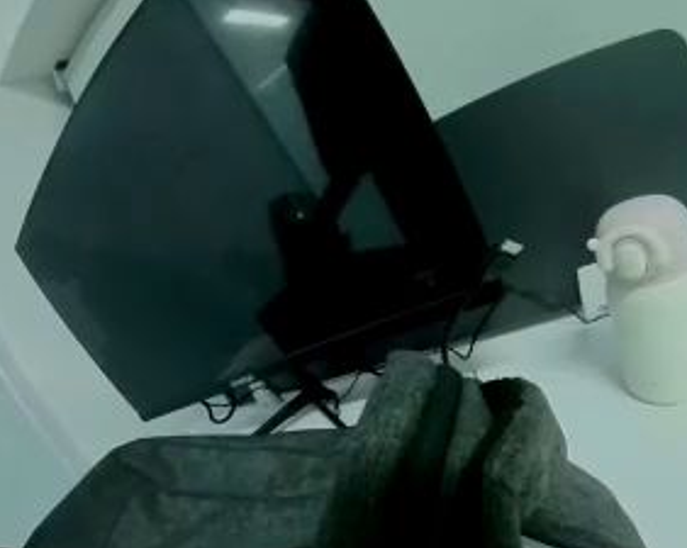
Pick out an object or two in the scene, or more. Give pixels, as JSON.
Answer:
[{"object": "backpack", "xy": [417, 466]}]

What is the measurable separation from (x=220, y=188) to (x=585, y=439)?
0.345 meters

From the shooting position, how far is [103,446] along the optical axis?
26.27 inches

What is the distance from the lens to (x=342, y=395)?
467mm

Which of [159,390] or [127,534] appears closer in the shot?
[127,534]

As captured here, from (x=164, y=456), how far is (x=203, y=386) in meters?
0.168

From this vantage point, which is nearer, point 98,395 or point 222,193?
point 222,193

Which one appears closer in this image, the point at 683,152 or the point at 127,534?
the point at 127,534

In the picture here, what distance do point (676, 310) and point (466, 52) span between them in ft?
1.247

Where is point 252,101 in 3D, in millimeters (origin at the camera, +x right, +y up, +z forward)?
(-70, 132, 284)

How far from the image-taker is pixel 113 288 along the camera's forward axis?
1.472 ft

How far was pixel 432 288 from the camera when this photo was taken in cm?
28.4

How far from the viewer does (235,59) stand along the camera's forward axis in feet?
0.906

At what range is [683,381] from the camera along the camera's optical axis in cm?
16.7

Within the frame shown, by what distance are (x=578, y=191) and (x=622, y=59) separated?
13.0cm

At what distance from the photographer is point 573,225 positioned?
33.2 cm

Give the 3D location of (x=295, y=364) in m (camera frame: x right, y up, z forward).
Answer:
(-0.051, -0.092, 0.379)

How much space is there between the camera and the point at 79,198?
40.9 cm
